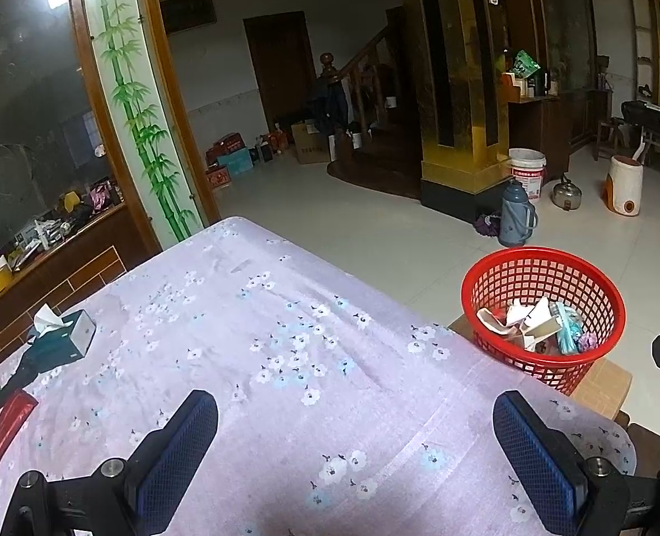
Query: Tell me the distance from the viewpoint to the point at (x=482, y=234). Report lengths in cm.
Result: Roughly 192.1 centimetres.
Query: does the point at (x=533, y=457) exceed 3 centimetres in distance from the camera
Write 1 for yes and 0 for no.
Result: 1
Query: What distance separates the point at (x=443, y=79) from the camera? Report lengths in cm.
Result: Its depth is about 171.0 centimetres.
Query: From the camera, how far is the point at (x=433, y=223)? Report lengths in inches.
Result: Somewhere near 84.0 inches.
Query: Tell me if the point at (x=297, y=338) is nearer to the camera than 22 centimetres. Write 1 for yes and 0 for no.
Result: 0
